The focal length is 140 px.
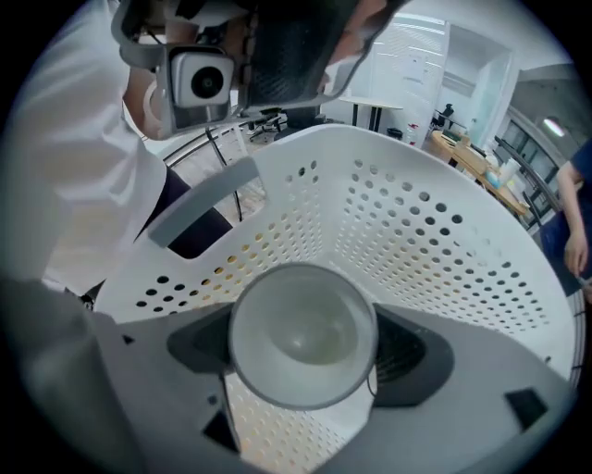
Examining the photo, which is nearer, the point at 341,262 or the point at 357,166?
the point at 357,166

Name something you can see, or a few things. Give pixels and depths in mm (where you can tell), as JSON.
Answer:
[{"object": "pale translucent cup", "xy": [302, 336]}, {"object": "basket wall", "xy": [417, 223], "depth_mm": 106}]

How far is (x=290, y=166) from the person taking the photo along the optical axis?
109 millimetres

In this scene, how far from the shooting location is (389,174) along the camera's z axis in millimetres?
102

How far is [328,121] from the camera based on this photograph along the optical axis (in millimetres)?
2432

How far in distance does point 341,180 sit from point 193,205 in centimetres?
14.2

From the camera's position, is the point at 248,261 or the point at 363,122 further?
the point at 363,122

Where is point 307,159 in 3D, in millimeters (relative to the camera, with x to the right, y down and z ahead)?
(4, -69, 116)

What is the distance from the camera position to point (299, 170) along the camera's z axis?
11.8cm

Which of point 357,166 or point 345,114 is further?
point 345,114

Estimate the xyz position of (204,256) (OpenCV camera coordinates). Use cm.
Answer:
(-7.6, 1.6, 9.5)

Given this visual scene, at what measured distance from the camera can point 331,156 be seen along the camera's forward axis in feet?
0.42

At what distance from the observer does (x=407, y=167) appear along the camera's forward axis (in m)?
0.09

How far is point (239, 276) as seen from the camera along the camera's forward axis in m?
0.13

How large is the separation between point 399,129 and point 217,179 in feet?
9.86

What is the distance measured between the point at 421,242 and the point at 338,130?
0.431ft

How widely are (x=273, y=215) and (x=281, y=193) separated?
0.071ft

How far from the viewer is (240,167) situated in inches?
3.24
